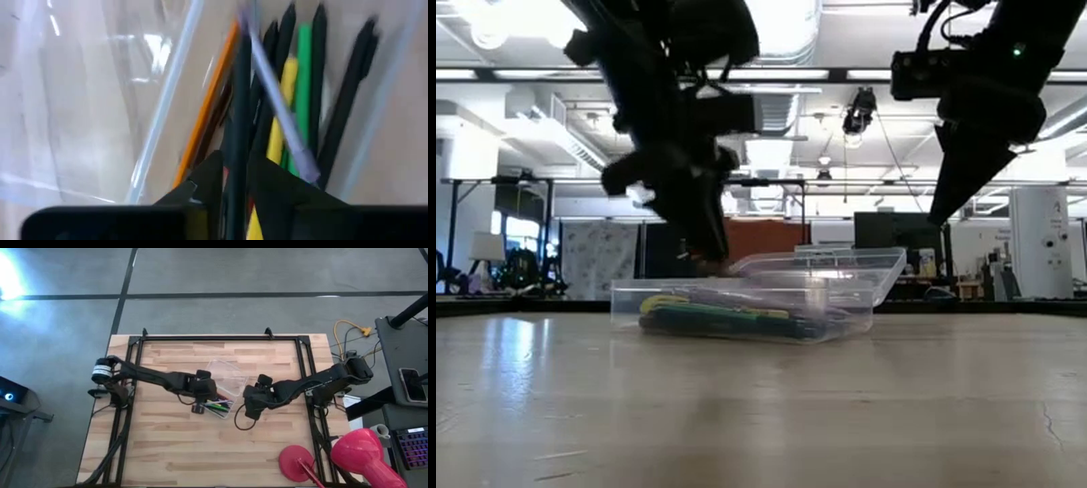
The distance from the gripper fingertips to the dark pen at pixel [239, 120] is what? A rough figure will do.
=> 0.05 m from the fingertips.
